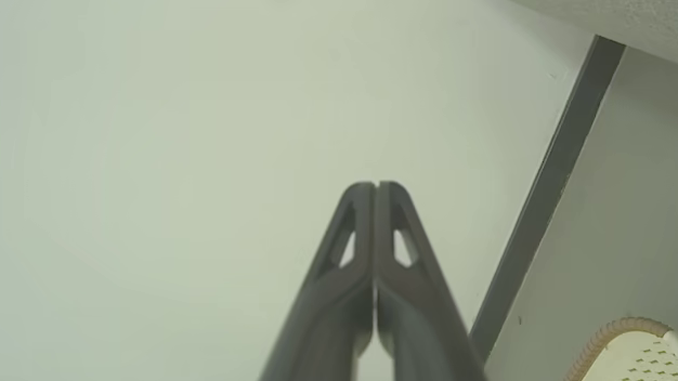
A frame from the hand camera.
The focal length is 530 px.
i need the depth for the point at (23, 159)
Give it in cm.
59.0
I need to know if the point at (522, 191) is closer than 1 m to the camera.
yes
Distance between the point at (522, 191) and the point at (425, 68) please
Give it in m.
0.237
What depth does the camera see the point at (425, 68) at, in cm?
60.6
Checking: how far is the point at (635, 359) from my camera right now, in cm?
44.6
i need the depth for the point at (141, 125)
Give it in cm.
59.1
